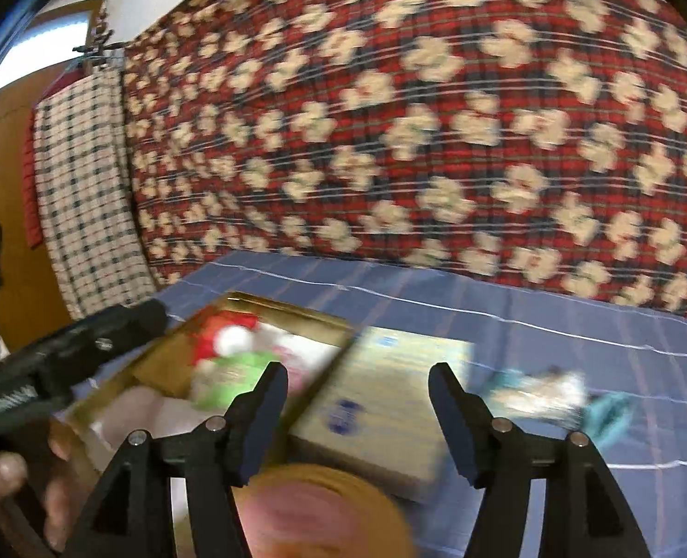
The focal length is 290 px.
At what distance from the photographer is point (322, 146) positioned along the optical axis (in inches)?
16.20

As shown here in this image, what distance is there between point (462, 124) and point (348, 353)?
31.3cm

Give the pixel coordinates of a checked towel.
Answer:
[81, 183]

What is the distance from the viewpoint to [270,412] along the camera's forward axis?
3.46 inches

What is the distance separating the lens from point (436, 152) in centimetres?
34.4

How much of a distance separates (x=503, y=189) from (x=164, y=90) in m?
0.82

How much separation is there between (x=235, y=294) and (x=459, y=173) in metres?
0.34

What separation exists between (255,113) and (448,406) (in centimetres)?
53.2

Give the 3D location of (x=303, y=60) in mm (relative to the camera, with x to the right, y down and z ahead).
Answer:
(-69, -351, 353)

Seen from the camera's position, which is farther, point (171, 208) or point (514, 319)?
point (171, 208)

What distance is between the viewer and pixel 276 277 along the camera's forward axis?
499mm

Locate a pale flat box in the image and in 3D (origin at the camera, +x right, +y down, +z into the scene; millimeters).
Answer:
[391, 392], at (32, 76, 180)

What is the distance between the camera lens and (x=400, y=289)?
0.41 meters

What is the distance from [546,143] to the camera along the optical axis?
0.27 metres

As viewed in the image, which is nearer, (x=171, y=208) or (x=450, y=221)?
(x=450, y=221)

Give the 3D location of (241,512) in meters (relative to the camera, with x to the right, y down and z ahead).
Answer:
(-0.058, 0.126, 0.109)

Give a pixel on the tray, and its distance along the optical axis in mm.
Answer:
(280, 308), 320 mm

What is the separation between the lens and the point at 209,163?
0.55 metres

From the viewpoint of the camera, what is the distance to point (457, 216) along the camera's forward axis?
378mm

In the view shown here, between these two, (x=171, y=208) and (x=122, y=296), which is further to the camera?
(x=122, y=296)
